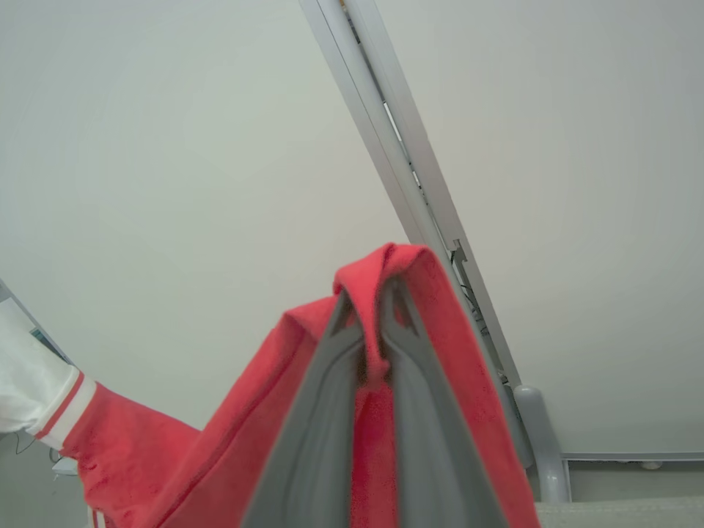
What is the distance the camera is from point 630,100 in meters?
0.321

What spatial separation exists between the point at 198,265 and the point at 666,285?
670 millimetres

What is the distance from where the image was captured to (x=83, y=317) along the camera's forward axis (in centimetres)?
83.2

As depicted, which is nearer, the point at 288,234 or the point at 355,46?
the point at 355,46

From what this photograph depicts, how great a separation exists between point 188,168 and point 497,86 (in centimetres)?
42.7

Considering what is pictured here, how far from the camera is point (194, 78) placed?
0.468 metres

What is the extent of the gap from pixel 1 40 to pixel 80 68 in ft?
0.530

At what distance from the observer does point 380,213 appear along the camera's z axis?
462 millimetres

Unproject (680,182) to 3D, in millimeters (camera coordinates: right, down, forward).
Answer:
(339, -85, 337)

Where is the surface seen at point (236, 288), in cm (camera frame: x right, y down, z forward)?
(-19.3, 4.1, 61.6)

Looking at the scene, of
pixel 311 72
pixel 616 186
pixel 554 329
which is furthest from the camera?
pixel 554 329

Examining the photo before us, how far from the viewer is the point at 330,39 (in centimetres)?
39.7

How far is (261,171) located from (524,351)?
44.9cm

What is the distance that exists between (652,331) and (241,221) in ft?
1.895

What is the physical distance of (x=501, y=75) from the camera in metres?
0.351

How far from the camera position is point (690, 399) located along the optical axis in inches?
17.63

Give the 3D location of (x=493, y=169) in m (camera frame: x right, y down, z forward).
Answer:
(0.162, -0.109, 0.397)

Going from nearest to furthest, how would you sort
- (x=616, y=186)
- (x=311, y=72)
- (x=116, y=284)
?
(x=616, y=186) → (x=311, y=72) → (x=116, y=284)

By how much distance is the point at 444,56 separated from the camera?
1.189 feet

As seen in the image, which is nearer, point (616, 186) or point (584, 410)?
point (616, 186)

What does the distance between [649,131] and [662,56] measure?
6.7cm

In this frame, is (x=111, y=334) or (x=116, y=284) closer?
(x=116, y=284)

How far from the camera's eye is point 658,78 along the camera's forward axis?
30.5cm
